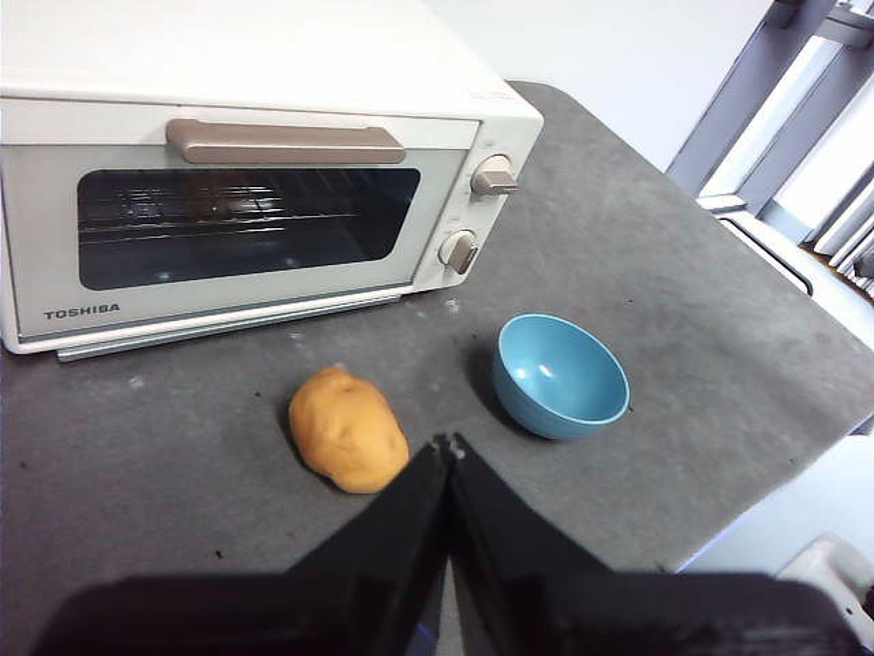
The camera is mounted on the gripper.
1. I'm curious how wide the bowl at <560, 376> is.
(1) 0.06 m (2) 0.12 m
2
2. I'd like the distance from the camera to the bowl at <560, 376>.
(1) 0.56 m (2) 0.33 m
1
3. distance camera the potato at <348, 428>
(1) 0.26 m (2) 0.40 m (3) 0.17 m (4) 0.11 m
2
